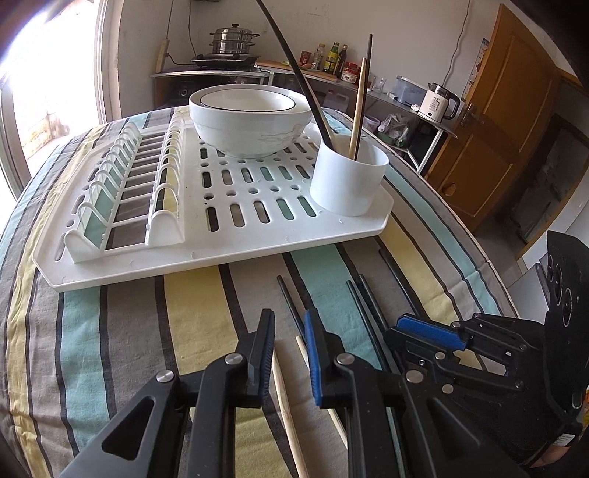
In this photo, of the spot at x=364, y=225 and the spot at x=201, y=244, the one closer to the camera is the spot at x=201, y=244.
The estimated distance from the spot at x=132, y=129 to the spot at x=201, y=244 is 26.2 centimeters.
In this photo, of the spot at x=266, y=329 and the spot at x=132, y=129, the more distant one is the spot at x=132, y=129.
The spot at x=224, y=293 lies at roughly 15.5 centimeters from the camera.
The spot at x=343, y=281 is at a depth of 18.3 centimeters.
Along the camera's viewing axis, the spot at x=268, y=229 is 18.8 centimeters out.
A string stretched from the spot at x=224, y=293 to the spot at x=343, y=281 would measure 9.5 centimeters.
